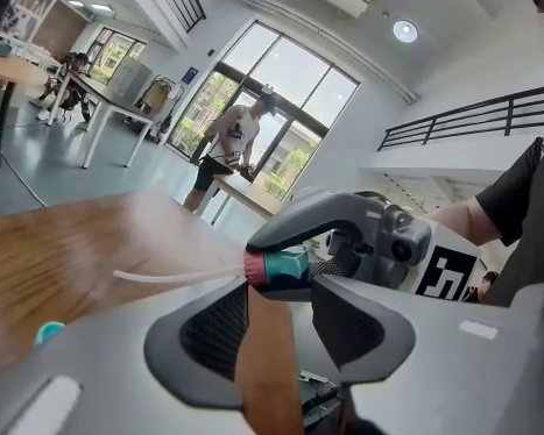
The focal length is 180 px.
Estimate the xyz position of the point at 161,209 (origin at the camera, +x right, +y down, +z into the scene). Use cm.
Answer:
(-36.1, -1.6, 52.8)

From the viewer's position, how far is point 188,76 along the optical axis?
3178mm

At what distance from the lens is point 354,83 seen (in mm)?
3445

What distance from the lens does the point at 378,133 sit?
3.579 m

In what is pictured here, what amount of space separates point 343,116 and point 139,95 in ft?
16.949

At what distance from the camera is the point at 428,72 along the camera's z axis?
2.312 m

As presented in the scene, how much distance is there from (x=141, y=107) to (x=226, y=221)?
3.512m

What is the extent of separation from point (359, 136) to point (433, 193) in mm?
2106

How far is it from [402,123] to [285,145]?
9.512ft

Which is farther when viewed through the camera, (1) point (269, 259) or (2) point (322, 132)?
(2) point (322, 132)

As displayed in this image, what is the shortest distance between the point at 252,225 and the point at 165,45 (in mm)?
5093

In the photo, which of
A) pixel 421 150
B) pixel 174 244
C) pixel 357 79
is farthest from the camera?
pixel 357 79

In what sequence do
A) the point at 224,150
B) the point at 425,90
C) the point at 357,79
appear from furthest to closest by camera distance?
the point at 357,79
the point at 425,90
the point at 224,150

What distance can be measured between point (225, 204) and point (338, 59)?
432.7 centimetres

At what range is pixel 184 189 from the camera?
263.7 centimetres

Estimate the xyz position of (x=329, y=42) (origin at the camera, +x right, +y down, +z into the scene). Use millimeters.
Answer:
(1359, -4173, 2856)

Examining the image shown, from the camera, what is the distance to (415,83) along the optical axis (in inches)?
107.72

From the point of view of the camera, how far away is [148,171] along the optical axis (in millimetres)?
2283

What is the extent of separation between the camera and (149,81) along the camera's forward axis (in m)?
3.147

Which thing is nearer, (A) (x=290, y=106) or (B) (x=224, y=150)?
(B) (x=224, y=150)

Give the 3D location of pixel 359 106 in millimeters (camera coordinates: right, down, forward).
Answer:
(2115, -2636, 3425)

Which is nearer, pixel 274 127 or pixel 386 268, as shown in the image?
pixel 386 268

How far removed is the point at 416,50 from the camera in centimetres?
214.6
